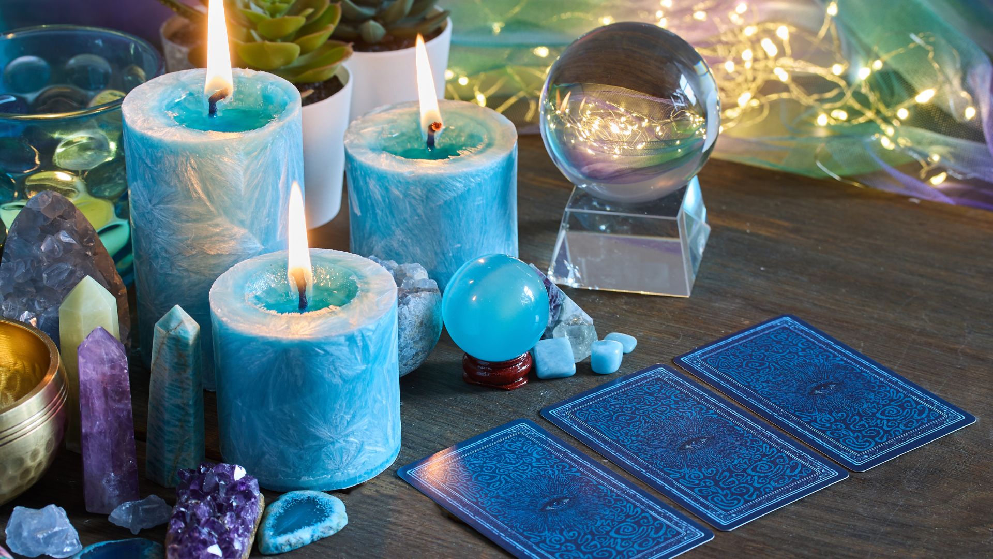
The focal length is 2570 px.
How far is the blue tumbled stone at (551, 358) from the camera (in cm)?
121.5
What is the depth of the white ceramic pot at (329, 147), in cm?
133.0
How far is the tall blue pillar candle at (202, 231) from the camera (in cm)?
118.2
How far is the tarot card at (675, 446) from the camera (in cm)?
116.9
